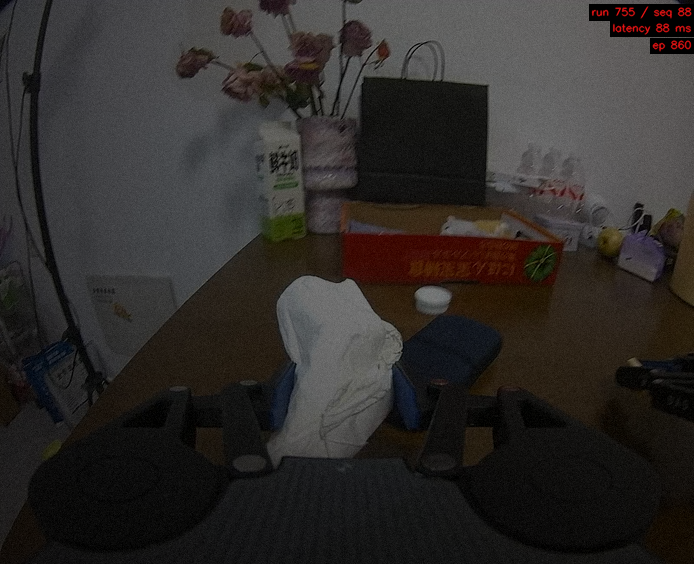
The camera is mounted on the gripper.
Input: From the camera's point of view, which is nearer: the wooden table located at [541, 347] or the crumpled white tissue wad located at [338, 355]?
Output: crumpled white tissue wad
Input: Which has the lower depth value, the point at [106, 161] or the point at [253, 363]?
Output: point at [253, 363]
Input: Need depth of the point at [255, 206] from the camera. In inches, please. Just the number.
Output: 30.0
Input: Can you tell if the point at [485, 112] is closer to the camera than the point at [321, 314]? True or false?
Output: false
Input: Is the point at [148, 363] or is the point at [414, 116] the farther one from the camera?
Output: point at [414, 116]
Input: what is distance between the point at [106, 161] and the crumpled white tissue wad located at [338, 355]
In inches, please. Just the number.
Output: 40.4
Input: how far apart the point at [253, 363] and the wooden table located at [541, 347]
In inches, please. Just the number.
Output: 11.2
